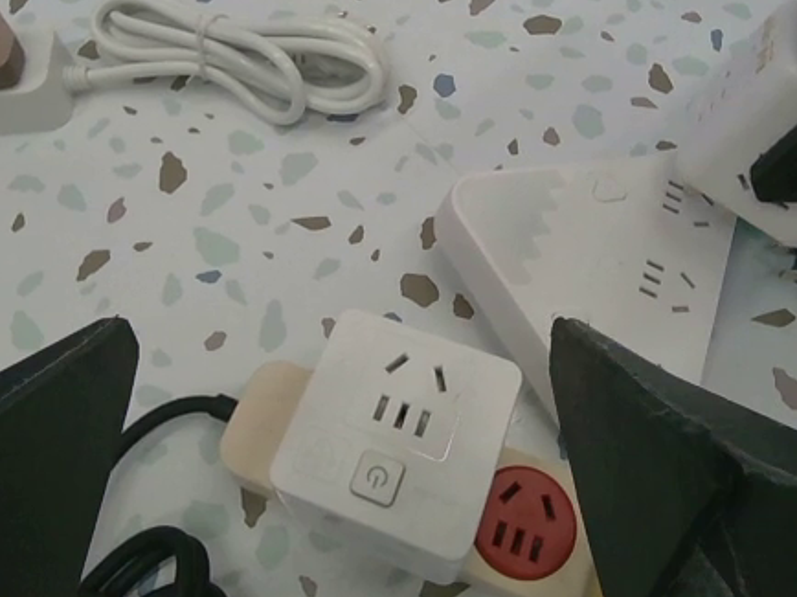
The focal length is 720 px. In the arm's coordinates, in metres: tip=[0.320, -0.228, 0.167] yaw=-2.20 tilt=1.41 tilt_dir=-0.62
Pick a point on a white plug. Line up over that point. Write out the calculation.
White plug: at (386, 461)
Spot straight below the gripper: (363, 424)
Gap right in the image: about 0.007 m
Gap up in the image: about -0.011 m
Image right, in the arm's axes = (cos(yaw), sin(yaw)) = (cos(-2.20), sin(-2.20)) = (-0.589, -0.808)
Image up, in the arm's axes = (-sin(yaw), cos(yaw)) = (0.808, -0.589)
Move = gap right * image right + gap up * image up = 0.007 * (-0.589, -0.808) + (-0.011) * (0.808, -0.589) = (-0.013, 0.001) m
Target = tip + move = (0.320, -0.228) + (-0.013, 0.001) = (0.307, -0.227) m
Length of the move = sqrt((-0.013)^2 + 0.001^2) = 0.013 m
Lined up before moving (within 0.02 m)? 0.013 < 0.02, so yes
